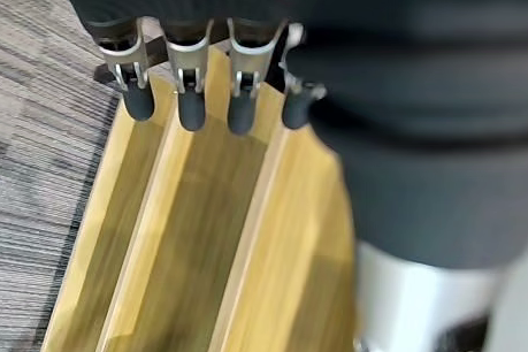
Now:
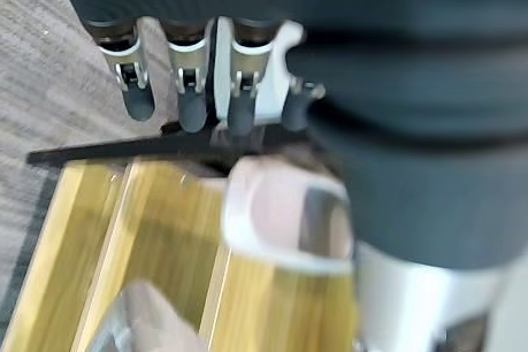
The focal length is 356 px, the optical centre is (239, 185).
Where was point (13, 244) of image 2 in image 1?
[83, 156]
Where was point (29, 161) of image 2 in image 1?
[96, 77]
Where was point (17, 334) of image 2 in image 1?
[87, 237]
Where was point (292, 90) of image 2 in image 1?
on the gripper
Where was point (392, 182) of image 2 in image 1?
on the gripper
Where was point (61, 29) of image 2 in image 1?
out of view
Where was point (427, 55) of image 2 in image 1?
on the gripper
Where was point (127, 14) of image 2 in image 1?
on the gripper
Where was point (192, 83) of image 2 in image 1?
on the gripper
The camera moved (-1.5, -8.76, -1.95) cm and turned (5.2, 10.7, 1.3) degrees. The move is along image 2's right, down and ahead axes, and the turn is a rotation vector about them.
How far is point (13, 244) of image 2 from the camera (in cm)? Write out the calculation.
In image 1: (83, 156)
Lens distortion: small
Without the rotation = (83, 156) rotated by (-5.2, -10.7, -1.3) degrees = (-4, 192)
Parallax in y = 192 − 244 = -52 px
Pixels from centre = 192 − 185 = 7 px
Depth = (focal length × move down − pixels from centre × move ahead) ÷ parallax = (356 × (-8.76) − 7 × (-1.95)) ÷ (-52) = (-3118.56 − (-13.65)) ÷ (-52) = -3104.91 ÷ (-52) = 59.7 cm
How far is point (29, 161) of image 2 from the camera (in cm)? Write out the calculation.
In image 1: (96, 77)
Lens distortion: small
Without the rotation = (96, 77) rotated by (-5.2, -10.7, -1.3) degrees = (14, 107)
Parallax in y = 107 − 161 = -54 px
Pixels from centre = 107 − 185 = -78 px
Depth = (focal length × move down − pixels from centre × move ahead) ÷ parallax = (356 × (-8.76) − (-78) × (-1.95)) ÷ (-54) = (-3118.56 − 152.1) ÷ (-54) = -3270.66 ÷ (-54) = 60.6 cm
